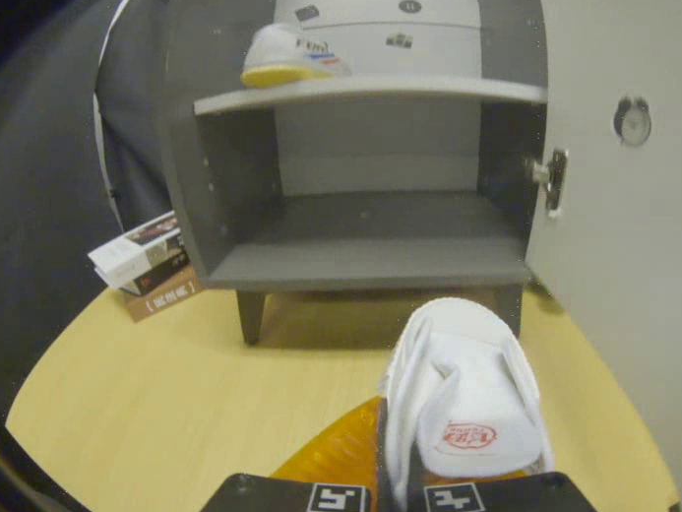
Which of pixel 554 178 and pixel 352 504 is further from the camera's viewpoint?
pixel 554 178

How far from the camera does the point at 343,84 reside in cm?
23.1

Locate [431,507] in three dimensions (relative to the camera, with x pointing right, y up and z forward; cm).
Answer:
(1.9, -7.0, 5.3)

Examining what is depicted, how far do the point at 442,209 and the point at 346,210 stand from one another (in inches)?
5.49

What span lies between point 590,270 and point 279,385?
34.2 centimetres

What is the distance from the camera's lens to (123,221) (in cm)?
93.7

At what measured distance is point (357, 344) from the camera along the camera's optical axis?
392 mm

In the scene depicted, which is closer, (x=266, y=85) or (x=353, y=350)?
(x=266, y=85)

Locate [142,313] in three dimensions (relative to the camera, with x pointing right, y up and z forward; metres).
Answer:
(-0.363, -0.106, 0.493)

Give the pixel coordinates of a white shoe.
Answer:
(466, 397)

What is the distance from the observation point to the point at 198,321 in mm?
474

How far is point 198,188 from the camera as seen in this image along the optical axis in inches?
12.26

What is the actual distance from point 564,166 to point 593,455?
316 mm

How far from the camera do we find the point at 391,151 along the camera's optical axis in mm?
513

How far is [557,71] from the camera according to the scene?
192mm

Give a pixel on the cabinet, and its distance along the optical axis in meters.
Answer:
(363, 111), 0.481 meters

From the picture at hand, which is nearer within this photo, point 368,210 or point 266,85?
point 266,85

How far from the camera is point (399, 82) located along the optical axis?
0.736ft

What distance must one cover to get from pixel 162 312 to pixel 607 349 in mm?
620
